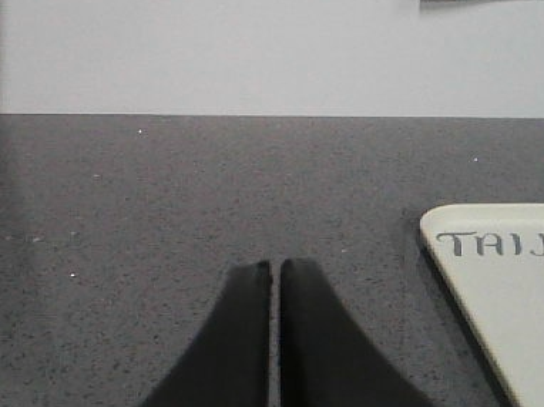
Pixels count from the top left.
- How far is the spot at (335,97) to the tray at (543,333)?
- Roughly 37 centimeters.
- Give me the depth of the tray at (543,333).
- Roughly 35 centimeters.
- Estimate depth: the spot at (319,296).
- Roughly 10 centimeters.
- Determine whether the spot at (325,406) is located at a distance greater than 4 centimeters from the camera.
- Yes.
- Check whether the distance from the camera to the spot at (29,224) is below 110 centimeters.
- Yes.
